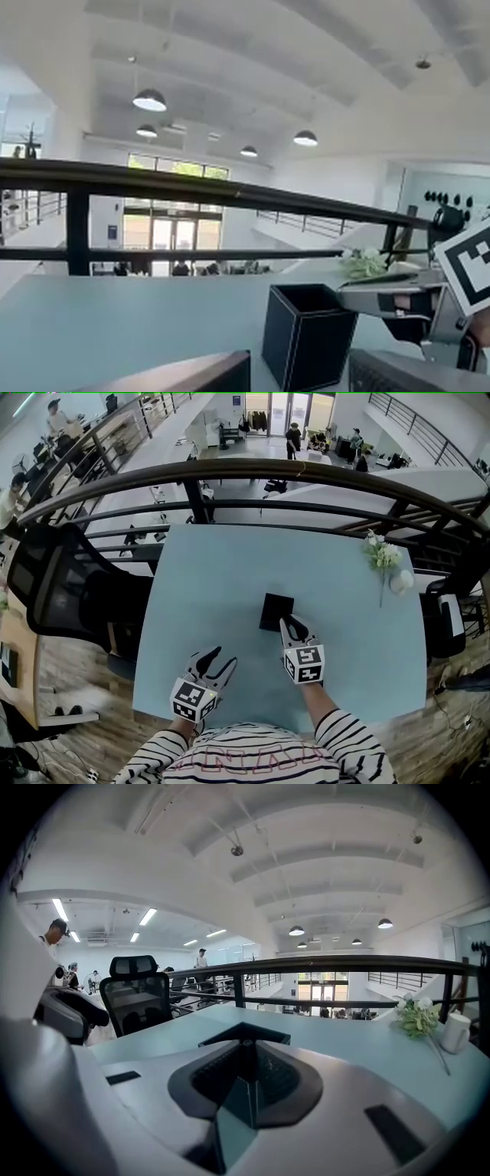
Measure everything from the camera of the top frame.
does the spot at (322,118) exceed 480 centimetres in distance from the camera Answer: yes
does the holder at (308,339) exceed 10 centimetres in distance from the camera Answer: yes
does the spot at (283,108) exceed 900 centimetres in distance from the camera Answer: no
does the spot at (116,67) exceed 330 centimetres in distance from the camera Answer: yes
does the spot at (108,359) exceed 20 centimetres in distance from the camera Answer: yes
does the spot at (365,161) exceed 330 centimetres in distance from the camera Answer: yes
